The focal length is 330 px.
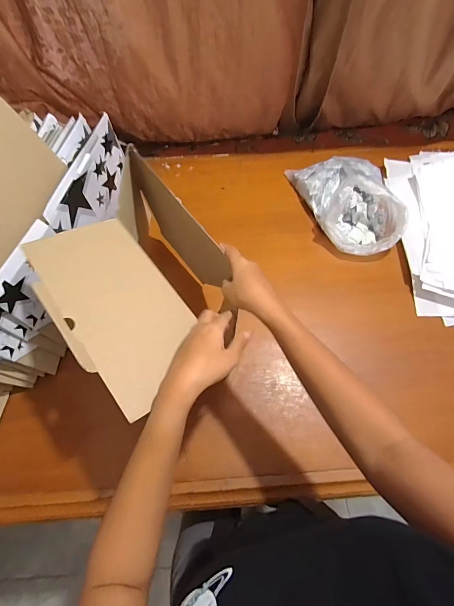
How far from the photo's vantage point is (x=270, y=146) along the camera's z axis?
0.934 m

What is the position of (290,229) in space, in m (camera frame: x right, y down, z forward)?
(0.140, -0.163, 0.741)

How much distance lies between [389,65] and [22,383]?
0.957 metres

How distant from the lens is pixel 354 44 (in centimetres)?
65.2

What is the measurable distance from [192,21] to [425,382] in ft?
2.625

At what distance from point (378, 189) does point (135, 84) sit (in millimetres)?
563

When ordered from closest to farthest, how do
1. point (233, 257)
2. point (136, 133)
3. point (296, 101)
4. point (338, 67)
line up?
point (233, 257), point (338, 67), point (296, 101), point (136, 133)

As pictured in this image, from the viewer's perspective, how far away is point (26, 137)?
1.651 feet

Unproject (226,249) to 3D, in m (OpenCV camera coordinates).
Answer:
(-0.002, -0.076, 0.469)

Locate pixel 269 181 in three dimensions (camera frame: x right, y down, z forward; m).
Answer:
(0.102, -0.299, 0.815)

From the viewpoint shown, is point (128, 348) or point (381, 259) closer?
point (128, 348)

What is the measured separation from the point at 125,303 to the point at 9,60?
0.587 m

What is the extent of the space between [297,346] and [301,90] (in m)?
0.665

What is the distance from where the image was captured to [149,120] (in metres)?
0.830

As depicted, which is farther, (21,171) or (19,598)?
(19,598)

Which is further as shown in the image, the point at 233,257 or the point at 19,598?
the point at 19,598

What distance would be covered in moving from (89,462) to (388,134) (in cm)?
106.6

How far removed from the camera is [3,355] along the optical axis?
50.4 cm

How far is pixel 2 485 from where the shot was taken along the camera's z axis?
510 mm

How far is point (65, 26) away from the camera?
0.592 m

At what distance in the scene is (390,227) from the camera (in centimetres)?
72.1

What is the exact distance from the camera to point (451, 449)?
0.613 m

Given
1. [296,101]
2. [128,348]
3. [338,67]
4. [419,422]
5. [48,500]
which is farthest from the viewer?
[296,101]
